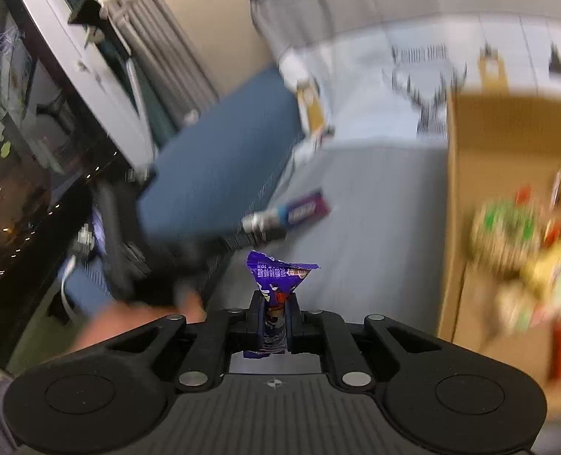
[request] Which is the more faraway one, the spot at (61, 157) or the spot at (354, 139)?
[reply] That would be the spot at (61, 157).
[request] how much deeper in the frame is the spot at (303, 95) than the spot at (364, 289)
Round it.
[reply] 23 centimetres farther.
[request] Along the viewing direction, how far away is the spot at (482, 226)? Round it.
[reply] I'd estimate 23 centimetres.
[request] closer one? the spot at (388, 219) / the spot at (405, 82)
[reply] The spot at (388, 219).
[request] Work out how far the spot at (354, 139) is from the spot at (482, 226). Round it.
[reply] Just about 36 centimetres.
